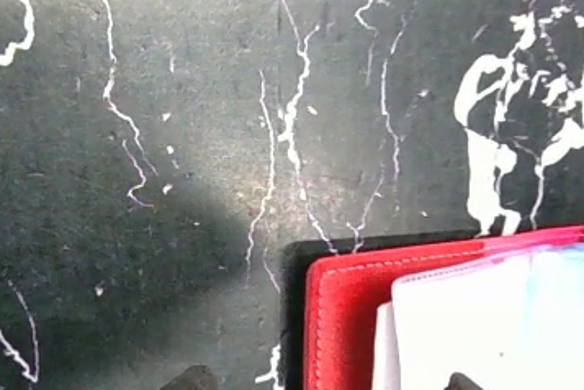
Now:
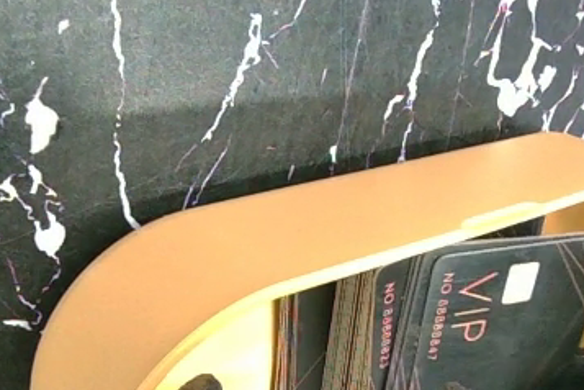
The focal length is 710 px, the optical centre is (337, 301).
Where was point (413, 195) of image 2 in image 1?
out of view
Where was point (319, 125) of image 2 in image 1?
out of view
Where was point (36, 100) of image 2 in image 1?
out of view
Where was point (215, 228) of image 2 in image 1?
out of view
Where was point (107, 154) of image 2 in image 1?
out of view
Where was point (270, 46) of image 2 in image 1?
out of view
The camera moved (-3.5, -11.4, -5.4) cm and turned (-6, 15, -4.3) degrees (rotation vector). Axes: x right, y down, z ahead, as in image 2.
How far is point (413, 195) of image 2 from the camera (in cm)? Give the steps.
In image 1: out of view, so can't triangulate
Depth by eye ≈ 15.5 cm
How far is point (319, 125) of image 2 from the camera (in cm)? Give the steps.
In image 1: out of view, so can't triangulate
Depth by eye ≈ 16.5 cm
